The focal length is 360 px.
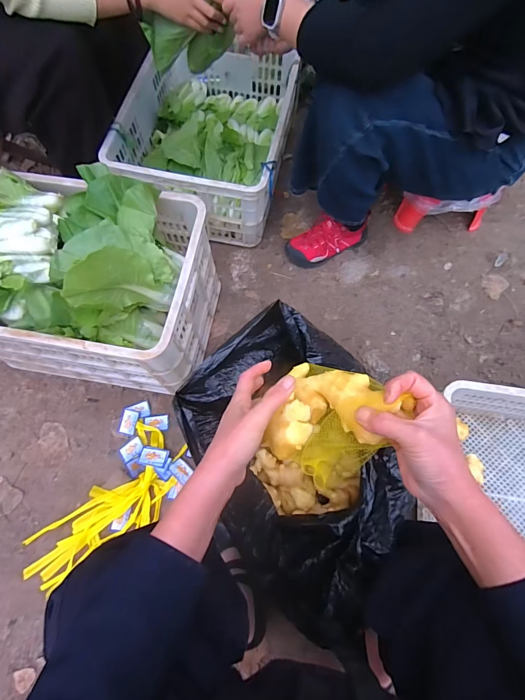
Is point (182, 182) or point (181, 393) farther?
point (182, 182)

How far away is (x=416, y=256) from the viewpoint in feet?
3.425

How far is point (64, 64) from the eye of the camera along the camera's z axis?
2.422ft

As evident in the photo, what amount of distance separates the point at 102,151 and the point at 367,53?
63.7 centimetres

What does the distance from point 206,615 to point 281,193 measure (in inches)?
42.88

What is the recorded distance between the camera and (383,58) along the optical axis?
0.597 m

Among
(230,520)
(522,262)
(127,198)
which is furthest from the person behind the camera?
(522,262)

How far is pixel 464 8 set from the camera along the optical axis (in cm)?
59.0

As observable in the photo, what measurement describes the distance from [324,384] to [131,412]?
1.995ft

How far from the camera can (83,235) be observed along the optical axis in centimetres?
62.2

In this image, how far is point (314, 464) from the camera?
771 millimetres

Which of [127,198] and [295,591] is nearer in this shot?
[295,591]

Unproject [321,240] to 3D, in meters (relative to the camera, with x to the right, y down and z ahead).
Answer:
(0.162, -0.300, 0.990)

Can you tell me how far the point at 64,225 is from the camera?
2.095 ft

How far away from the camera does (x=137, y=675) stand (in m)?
0.273

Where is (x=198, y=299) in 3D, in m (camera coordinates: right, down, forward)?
(-0.144, -0.115, 0.815)

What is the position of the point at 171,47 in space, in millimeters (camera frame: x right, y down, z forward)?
(-194, -648, 774)

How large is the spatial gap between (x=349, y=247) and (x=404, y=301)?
22.2cm

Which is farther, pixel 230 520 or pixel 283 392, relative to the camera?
pixel 230 520

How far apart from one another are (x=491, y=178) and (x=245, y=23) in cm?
59.8

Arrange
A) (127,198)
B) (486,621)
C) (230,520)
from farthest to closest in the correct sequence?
(127,198) > (230,520) > (486,621)

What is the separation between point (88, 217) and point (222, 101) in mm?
819

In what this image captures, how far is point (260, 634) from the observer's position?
65.4cm
